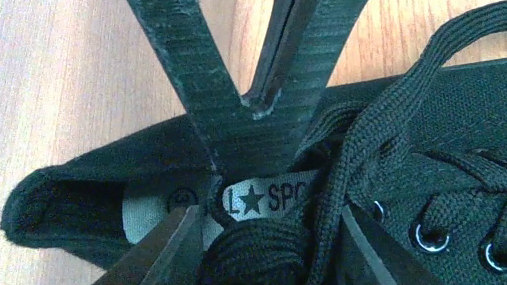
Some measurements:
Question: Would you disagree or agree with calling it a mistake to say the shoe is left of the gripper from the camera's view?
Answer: agree

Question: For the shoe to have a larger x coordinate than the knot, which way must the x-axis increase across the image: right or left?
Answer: right

